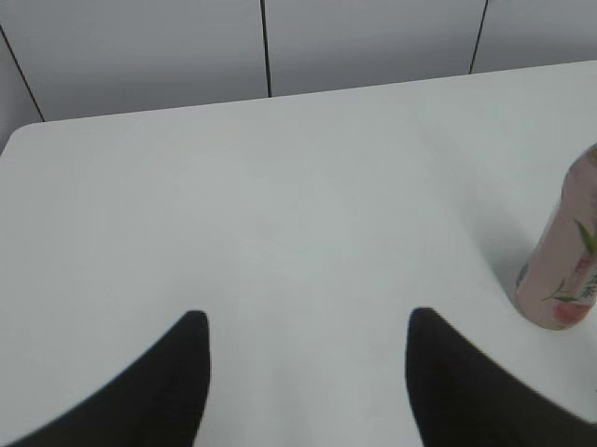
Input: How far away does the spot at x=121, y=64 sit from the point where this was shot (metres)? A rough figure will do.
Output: 0.73 metres.
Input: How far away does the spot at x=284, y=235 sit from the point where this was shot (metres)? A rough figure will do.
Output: 0.50 metres.
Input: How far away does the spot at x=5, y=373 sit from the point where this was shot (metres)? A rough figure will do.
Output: 0.40 metres.
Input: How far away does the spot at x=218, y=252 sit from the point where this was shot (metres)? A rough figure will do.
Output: 0.49 metres.
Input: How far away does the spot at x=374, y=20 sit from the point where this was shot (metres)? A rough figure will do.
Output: 0.73 metres.
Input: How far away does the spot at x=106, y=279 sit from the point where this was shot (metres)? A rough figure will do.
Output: 0.47 metres.
